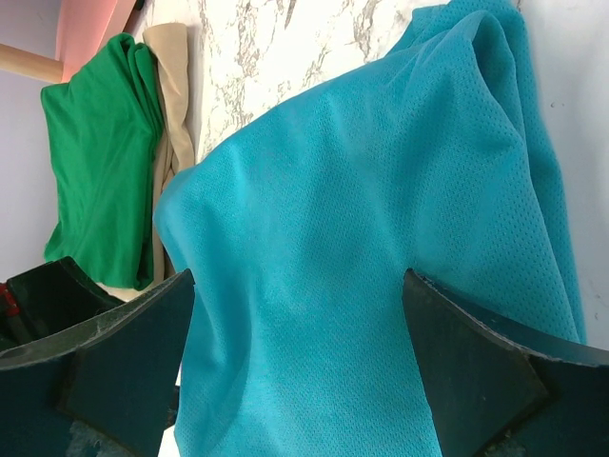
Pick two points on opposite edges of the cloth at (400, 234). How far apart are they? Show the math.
True size ≈ 18.7 cm
Endpoints: (176, 269), (564, 210)
Size in the image = √((564 − 176)² + (269 − 210)²) = 392 px
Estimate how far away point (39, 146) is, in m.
0.580
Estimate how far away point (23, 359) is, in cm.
6.9
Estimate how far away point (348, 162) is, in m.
0.155
